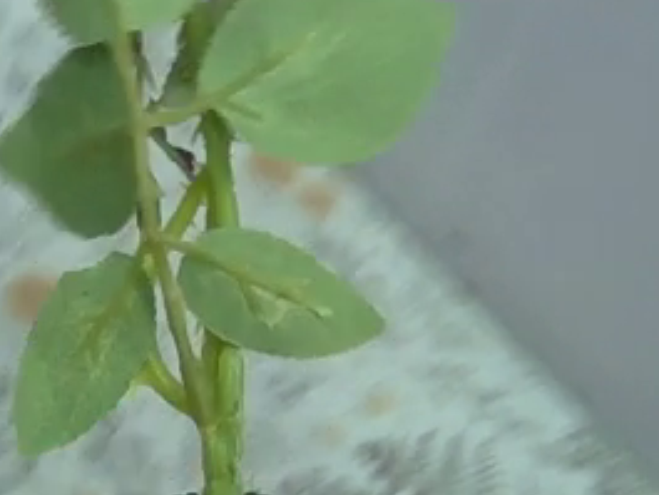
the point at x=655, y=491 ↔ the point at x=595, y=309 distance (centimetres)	12.2
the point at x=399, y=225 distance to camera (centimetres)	70.3
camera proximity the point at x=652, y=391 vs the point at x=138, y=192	point at x=138, y=192
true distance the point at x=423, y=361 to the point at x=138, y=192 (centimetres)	51.5
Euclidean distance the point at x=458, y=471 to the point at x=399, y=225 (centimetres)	19.0
